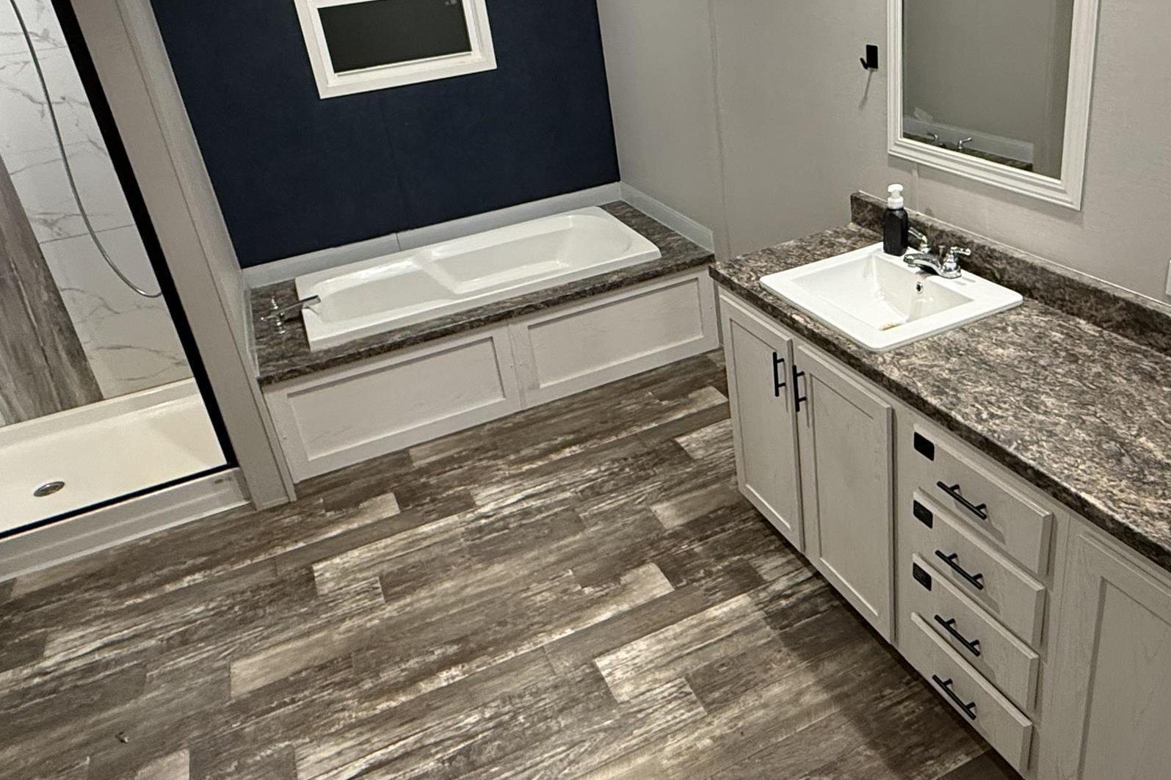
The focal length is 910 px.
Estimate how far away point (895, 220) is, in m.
2.548
